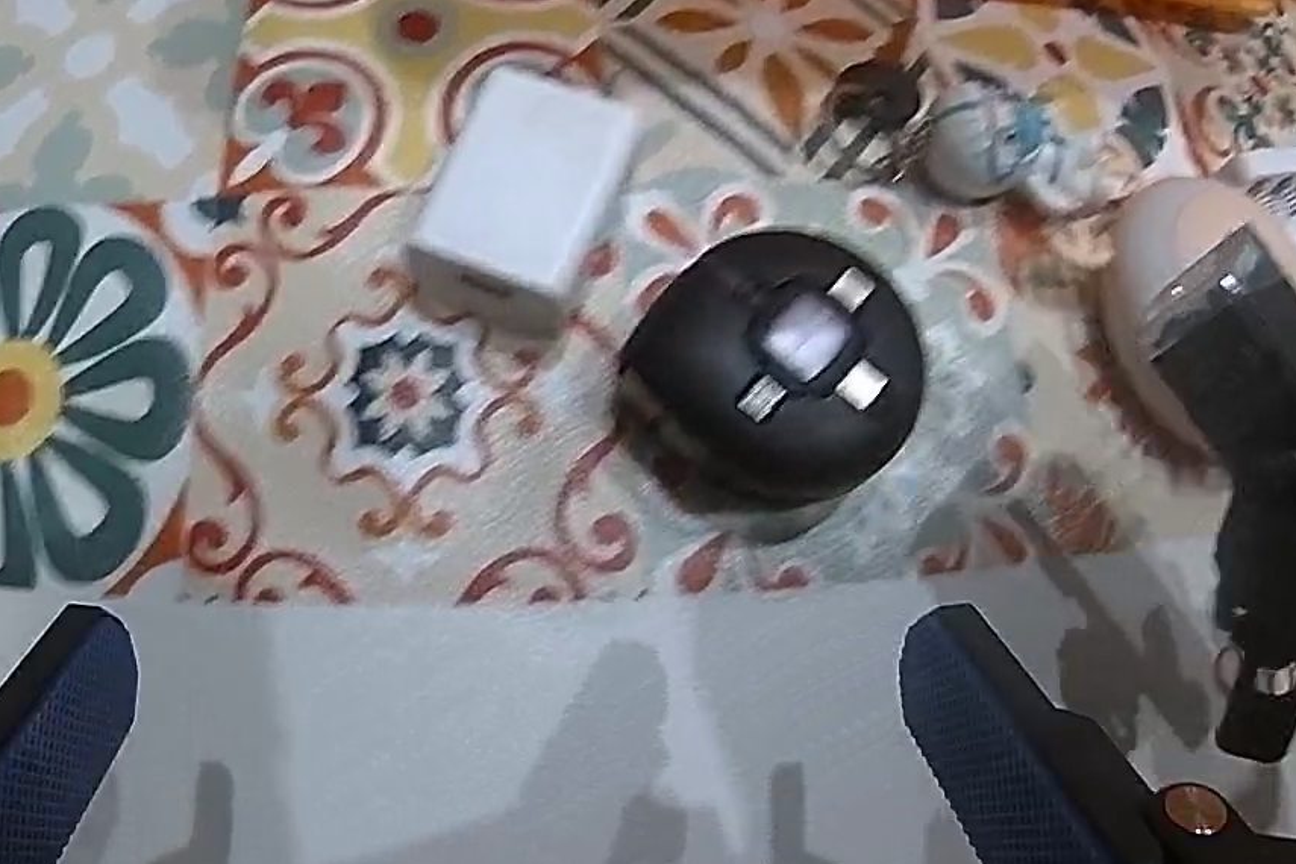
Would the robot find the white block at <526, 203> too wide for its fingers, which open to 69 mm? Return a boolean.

False

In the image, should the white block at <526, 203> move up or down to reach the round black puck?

down

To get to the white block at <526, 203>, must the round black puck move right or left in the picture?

left

